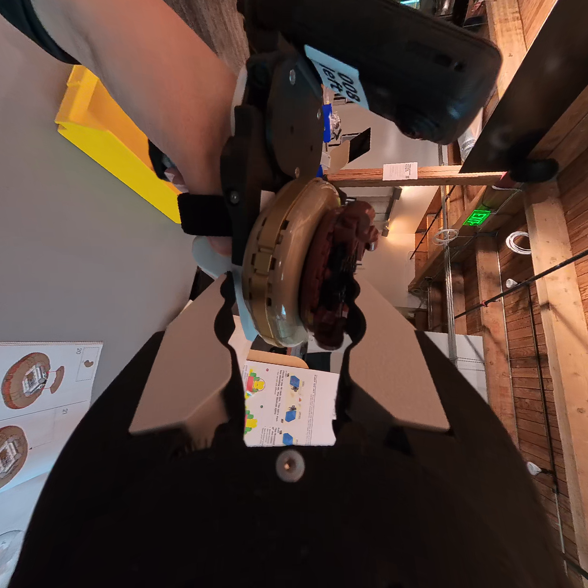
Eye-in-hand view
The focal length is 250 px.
Compute the depth of the open instruction book near (44, 401) in camera coordinates. Answer in millimeters.
363 mm
Which of point (348, 363) or the yellow tray near (105, 133) is the shorter distance from the camera?
point (348, 363)
Which one is deeper in the image, the grey table near (79, 254) or point (139, 377)?
the grey table near (79, 254)
camera to point (179, 134) distance pls
Answer in millimeters.
125 mm
What's the depth of point (548, 37) in this frame, in millimeters?
1833 mm
What's the distance to point (211, 583) from the camera position, in millimeters?
37 mm
